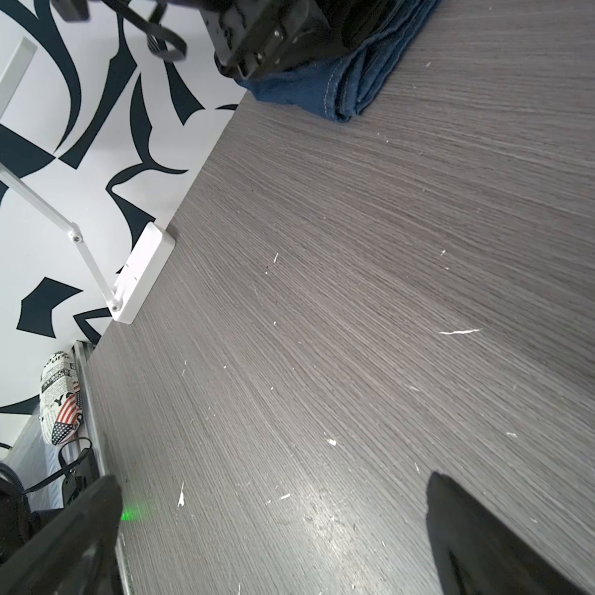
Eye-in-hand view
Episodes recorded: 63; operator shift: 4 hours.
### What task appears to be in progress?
No particular task is evident, as the gripper is simply positioned over a mostly bare area of the surface.

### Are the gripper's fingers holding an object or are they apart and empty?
The gripper's fingers are apart, with nothing held between them.

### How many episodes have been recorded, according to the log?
According to the log, 63 episodes have been recorded.

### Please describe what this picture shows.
The picture shows a scuffed, grey-brown wood-grain tabletop with dark gripper fingers at the lower edge, dark blue fabric and black equipment at the top, and a white hinged arm and a cylindrical item with printed lettering and a flag design on the left.

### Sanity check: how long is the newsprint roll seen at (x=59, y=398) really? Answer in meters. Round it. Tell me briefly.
Estimated 0.15 m.

